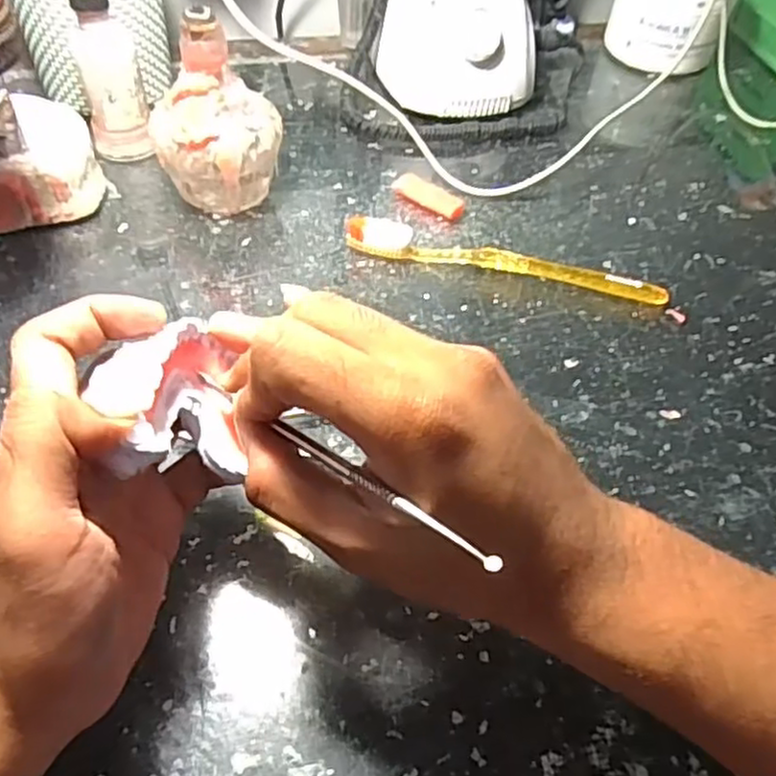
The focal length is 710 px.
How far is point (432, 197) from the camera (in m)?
0.456
